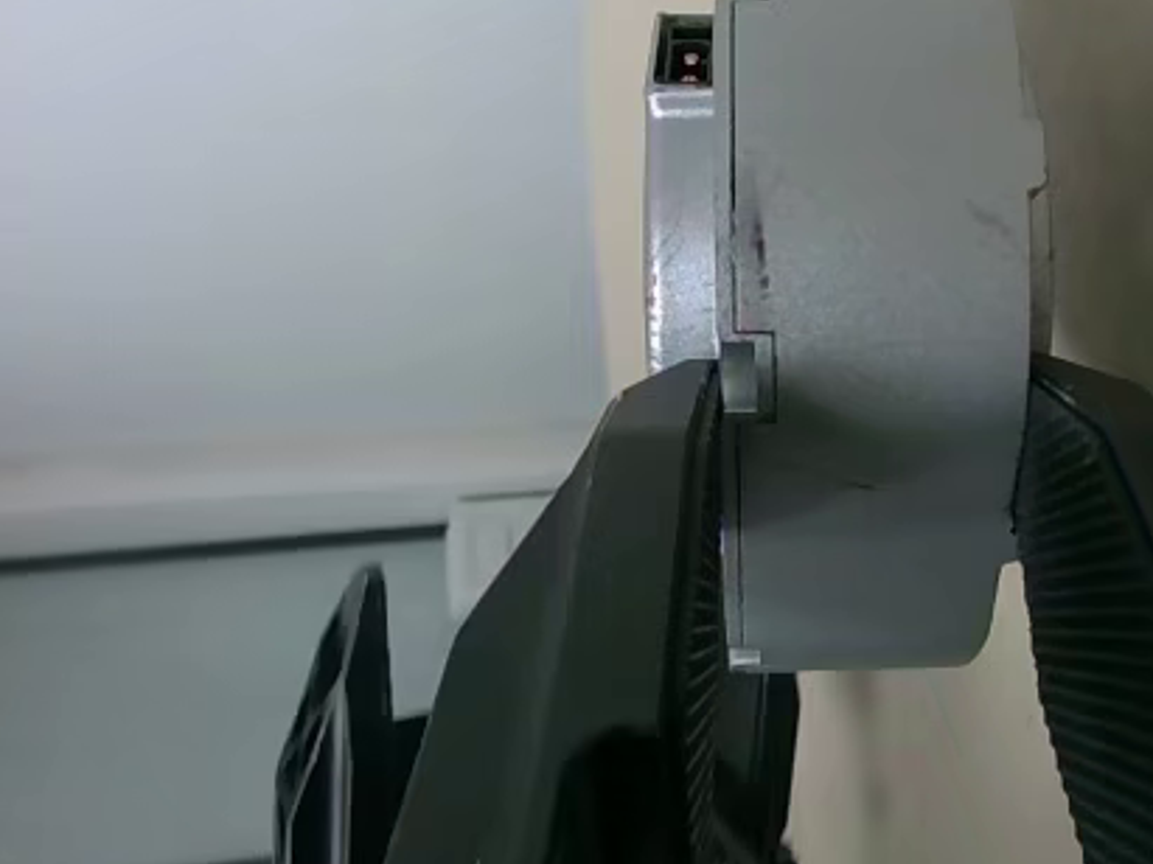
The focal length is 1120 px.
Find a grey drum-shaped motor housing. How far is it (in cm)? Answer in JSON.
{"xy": [848, 251], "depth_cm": 8.9}
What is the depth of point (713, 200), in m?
0.099
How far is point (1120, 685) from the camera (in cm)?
7.3
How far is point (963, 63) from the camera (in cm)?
9.4
